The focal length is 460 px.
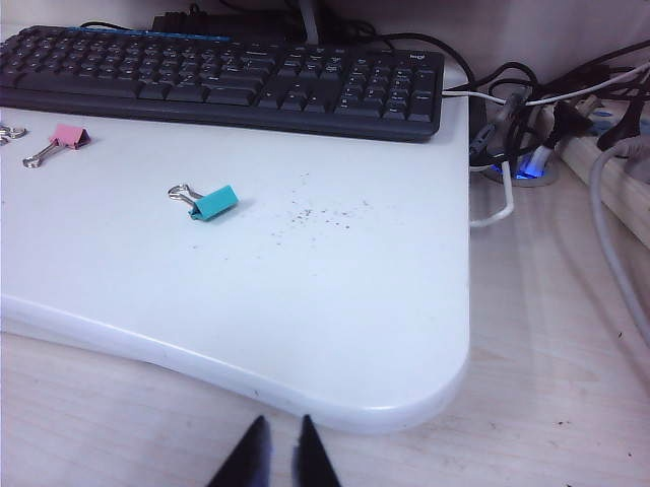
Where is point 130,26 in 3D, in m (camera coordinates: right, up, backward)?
(-0.258, 0.277, -0.597)

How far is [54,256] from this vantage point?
0.822 ft

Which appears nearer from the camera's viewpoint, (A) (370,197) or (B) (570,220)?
(A) (370,197)

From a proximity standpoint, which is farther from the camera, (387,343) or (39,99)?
(39,99)

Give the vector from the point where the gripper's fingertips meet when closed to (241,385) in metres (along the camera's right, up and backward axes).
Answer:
(-0.029, -0.023, -0.100)

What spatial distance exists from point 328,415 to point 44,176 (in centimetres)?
26.1

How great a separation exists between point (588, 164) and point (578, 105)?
0.245 feet

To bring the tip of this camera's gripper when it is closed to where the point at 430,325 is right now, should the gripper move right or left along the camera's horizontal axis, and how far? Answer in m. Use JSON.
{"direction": "right", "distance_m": 0.055}

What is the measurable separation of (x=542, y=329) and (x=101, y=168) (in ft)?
1.027

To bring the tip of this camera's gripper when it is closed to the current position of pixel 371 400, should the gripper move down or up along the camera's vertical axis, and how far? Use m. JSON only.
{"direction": "down", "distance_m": 0.026}

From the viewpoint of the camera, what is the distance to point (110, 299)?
225 millimetres

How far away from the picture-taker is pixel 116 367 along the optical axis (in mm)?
258

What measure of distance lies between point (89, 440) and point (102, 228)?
115mm

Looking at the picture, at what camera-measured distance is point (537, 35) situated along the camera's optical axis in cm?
50.4

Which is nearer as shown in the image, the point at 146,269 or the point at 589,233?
the point at 146,269

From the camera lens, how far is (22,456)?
0.218m

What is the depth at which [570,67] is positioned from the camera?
51.5cm

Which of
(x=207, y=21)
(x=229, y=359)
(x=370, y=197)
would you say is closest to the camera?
(x=229, y=359)

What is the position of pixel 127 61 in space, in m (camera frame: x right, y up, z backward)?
(-0.185, 0.165, -0.423)

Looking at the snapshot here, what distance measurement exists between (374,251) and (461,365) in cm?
8.3

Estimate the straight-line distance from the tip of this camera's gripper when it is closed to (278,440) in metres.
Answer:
0.143

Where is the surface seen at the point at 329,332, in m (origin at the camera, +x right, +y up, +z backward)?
(-0.001, -0.041, -0.211)

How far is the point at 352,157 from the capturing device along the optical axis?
34.2 cm

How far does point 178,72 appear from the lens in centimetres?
40.9

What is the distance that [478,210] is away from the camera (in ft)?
1.289

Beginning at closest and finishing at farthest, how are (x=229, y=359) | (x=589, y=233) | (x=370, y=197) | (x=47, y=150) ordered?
(x=229, y=359) → (x=370, y=197) → (x=47, y=150) → (x=589, y=233)

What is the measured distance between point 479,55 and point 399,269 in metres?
0.387
